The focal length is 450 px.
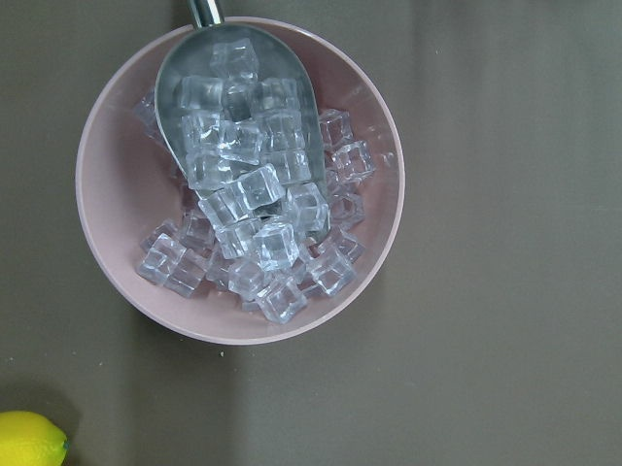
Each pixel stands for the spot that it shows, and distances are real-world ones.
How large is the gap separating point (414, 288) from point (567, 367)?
144mm

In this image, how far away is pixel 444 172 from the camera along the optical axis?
1.214ft

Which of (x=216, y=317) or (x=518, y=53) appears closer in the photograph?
(x=216, y=317)

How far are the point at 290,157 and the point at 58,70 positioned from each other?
0.742 ft

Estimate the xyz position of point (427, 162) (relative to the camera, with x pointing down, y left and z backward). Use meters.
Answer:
(-0.057, -0.096, -0.370)

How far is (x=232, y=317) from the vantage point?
0.31 m

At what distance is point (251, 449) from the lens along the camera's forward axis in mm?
369

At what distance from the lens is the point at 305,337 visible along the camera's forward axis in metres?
0.37

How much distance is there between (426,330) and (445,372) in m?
0.04

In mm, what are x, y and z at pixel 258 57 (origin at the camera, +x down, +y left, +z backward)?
(-108, 33, -278)

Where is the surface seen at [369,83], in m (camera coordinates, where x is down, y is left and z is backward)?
(-0.093, -0.036, -0.279)

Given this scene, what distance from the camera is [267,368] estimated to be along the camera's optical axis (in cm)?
37.0

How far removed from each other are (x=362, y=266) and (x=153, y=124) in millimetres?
171

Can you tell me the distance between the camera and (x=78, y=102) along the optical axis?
0.37 meters

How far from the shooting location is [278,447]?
14.55 inches

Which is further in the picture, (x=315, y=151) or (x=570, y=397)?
(x=570, y=397)

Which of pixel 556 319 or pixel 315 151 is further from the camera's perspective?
pixel 556 319

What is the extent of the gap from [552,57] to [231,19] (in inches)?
10.59

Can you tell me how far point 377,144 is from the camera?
0.997 ft

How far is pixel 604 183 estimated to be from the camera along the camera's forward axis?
0.37 meters

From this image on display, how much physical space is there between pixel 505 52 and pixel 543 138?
77mm
